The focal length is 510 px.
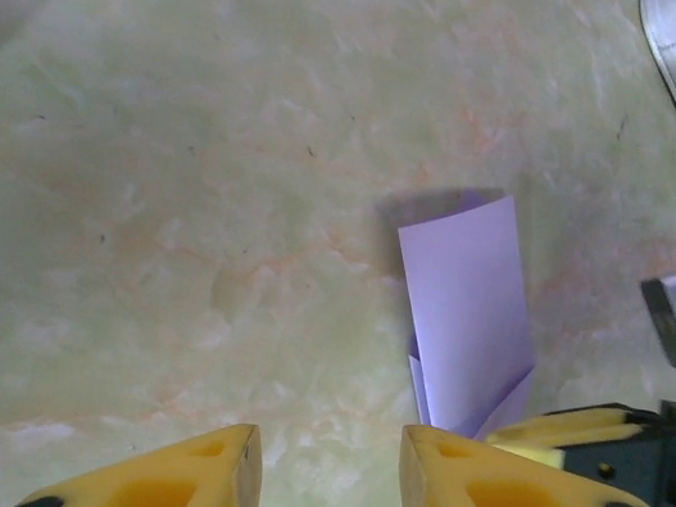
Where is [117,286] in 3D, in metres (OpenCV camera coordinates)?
(-0.076, 0.011, 0.171)

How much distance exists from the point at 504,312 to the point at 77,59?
22.9 cm

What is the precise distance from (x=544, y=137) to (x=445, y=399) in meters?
0.18

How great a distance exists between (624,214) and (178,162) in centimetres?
32.2

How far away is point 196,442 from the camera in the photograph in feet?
0.27

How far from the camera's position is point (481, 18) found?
29.3 cm

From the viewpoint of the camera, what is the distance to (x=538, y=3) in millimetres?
327

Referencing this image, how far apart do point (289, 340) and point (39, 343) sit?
0.09 m

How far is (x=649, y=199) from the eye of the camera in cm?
39.1

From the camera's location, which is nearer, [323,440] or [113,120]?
[113,120]

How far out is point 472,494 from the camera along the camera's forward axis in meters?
0.07

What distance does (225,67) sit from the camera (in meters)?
0.20

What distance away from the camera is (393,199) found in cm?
24.4

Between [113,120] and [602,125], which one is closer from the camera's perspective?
[113,120]

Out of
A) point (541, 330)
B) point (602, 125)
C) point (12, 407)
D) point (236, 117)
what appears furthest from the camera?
point (602, 125)

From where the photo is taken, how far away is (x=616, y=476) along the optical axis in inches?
7.30

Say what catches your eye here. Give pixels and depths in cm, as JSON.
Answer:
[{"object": "paper", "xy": [463, 299], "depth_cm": 24.9}]

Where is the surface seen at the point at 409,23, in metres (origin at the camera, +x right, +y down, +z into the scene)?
(0.037, -0.118, 0.260)
